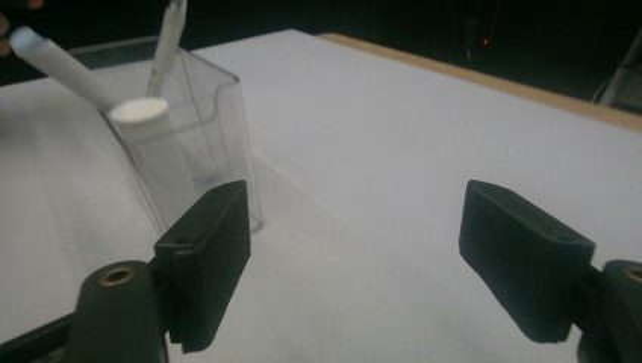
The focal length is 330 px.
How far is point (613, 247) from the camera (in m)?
0.203
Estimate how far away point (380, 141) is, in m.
0.313
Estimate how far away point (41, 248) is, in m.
0.211
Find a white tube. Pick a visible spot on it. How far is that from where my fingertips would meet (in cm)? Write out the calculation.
Where the fingertips would meet: at (346, 200), depth ≈ 11.2 cm
White tube: at (37, 49), depth ≈ 13.6 cm
Ahead = object depth - fingertip depth = 13.6 - 11.2 = 2.4 cm
Right of the fingertips ≈ -12.7 cm
Down from the fingertips ≈ -6.1 cm
Distance = √(ahead² + right² + down²) = √(2.4² + (-12.7)² + (-6.1)²) = 14.3 cm
